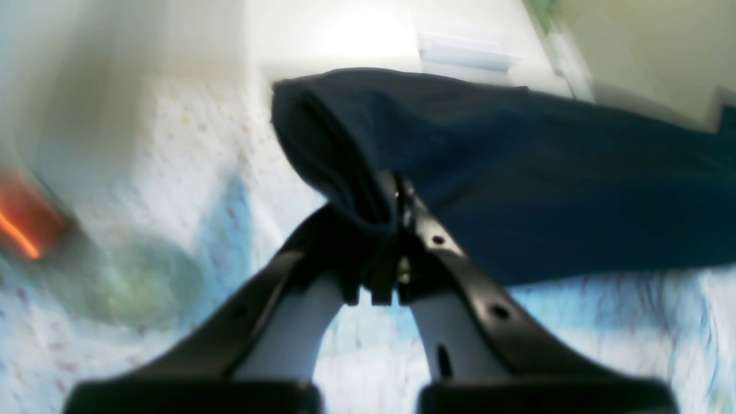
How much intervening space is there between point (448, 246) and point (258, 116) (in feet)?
1.551

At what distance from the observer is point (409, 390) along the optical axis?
35.4 centimetres

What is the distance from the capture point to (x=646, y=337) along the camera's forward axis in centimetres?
44.8

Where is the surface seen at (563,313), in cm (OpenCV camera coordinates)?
(26.4, 14.4, 43.3)

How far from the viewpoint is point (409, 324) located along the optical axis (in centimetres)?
39.0

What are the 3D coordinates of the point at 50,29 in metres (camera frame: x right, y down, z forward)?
(-0.488, -0.274, 0.459)

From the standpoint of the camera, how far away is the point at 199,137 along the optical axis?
444mm

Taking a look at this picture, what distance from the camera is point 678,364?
1.445 feet

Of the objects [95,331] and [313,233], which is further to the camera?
[95,331]

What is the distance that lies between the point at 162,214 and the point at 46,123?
0.203 m

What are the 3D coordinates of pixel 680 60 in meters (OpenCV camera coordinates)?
(0.681, -0.332, 0.679)

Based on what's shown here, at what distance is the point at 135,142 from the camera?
1.371ft

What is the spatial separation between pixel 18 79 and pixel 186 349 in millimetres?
610

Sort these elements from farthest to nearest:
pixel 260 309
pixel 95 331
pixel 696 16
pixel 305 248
pixel 696 16 → pixel 95 331 → pixel 305 248 → pixel 260 309

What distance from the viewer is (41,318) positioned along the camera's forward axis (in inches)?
11.65

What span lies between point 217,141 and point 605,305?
2.009 ft

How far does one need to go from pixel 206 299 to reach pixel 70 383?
0.416 feet

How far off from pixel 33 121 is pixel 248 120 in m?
0.262

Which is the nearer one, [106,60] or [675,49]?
[106,60]

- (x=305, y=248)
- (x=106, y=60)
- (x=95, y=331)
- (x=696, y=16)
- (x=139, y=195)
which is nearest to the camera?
(x=305, y=248)

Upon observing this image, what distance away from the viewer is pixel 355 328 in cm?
37.1

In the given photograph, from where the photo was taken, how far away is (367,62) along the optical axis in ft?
1.960
